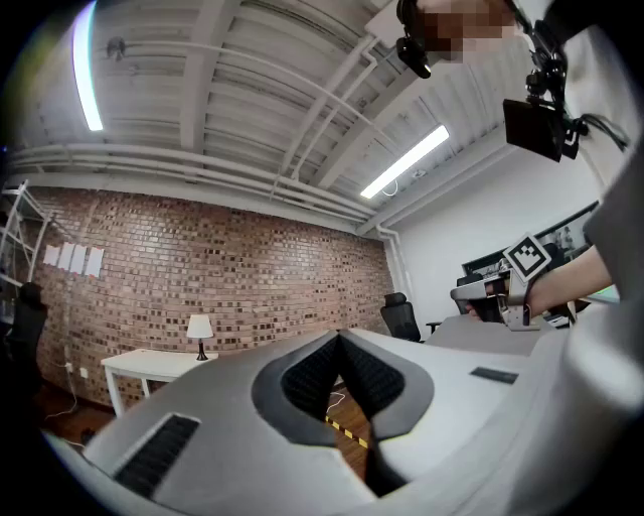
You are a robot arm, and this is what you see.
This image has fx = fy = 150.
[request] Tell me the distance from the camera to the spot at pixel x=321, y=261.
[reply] 2.12 m, roughly.
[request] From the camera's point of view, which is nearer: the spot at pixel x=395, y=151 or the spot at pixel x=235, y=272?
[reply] The spot at pixel x=235, y=272 is closer.
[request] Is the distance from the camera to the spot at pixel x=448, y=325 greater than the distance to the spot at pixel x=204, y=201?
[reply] No.
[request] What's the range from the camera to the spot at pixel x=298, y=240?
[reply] The spot at pixel x=298, y=240 sits about 2.02 m away.
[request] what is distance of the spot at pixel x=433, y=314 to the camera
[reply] 2.11 m.
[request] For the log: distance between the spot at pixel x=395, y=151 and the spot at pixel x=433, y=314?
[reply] Around 2.56 m, point to point.
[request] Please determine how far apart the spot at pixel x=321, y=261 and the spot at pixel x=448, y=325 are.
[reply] About 1.67 m, straight-line.
